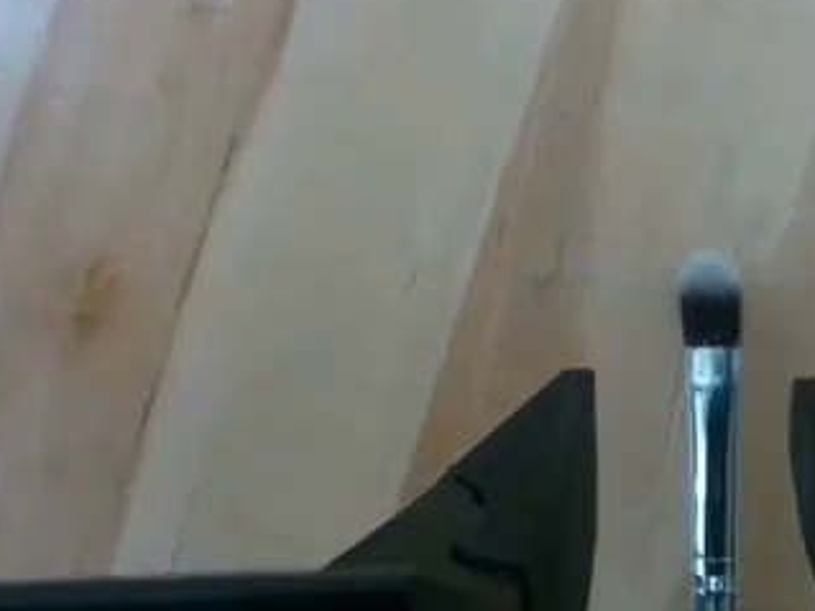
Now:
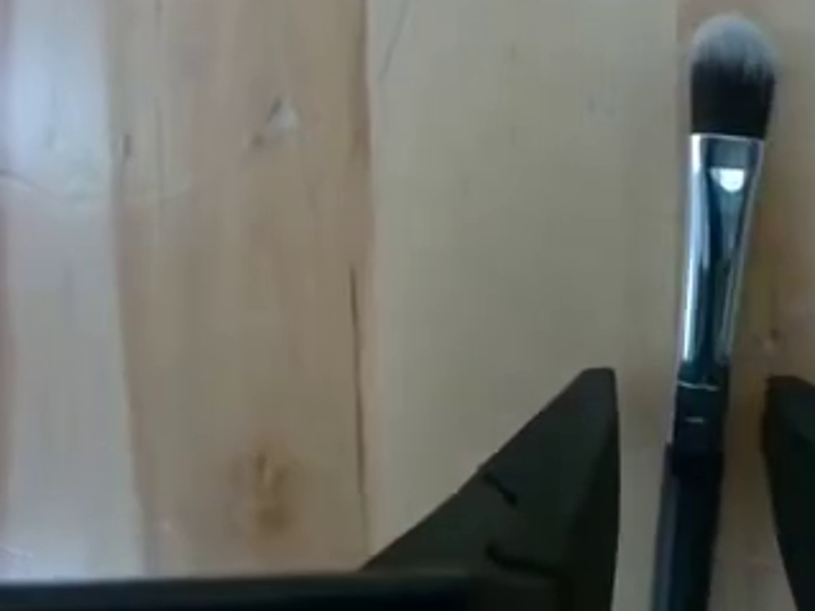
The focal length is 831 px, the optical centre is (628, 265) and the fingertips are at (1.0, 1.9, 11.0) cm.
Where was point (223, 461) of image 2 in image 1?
[58, 264]
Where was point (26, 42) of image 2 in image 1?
out of view
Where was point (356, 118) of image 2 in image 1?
[282, 16]
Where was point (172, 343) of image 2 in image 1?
[54, 151]
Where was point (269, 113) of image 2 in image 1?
out of view
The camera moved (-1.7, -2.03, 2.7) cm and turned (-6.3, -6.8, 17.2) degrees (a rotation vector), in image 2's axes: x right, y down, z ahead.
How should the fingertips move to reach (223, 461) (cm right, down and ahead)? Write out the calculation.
In image 1: (58, 264)
Lens distortion: small
Corrected for the turn = (58, 264) rotated by (6.3, 6.8, -17.2) degrees = (203, 320)
Disparity in y = 320 - 461 = -141 px
Pixels from centre = 320 - 265 = 55 px
Depth = (focal length * move down - pixels from centre * move ahead) / disparity = (831 * (-2.03) - 55 * 2.7) / (-141) = (-1686.93 - 148.5) / (-141) = -1835.43 / (-141) = 13.0 cm
Right of the camera = (x - centre x) * depth / focal length = (223 - 628) * 13.0 / 831 = -6.3 cm
Down from the camera = (y - centre y) * depth / focal length = (461 - 265) * 13.0 / 831 = 3.1 cm
Offset = (right, down, depth) - fingertips = (-6.3, 3.1, 13.0) - (1.0, 1.9, 11.0) = (-7.3, 1.2, 2.0) cm
Is that point where the fingertips would close? no
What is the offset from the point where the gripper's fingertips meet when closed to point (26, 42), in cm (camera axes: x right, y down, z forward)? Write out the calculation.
In image 1: out of view, so can't triangulate
Depth ≈ 12.4 cm
Right of the camera = (x - centre x) * depth / focal length = (26 - 628) * 12.4 / 831 = -9.0 cm
Down from the camera = (y - centre y) * depth / focal length = (42 - 265) * 12.4 / 831 = -3.3 cm
Offset = (right, down, depth) - fingertips = (-9.0, -3.3, 12.4) - (1.0, 1.9, 11.0) = (-10.0, -5.2, 1.4) cm
Is that point where the fingertips would close? no
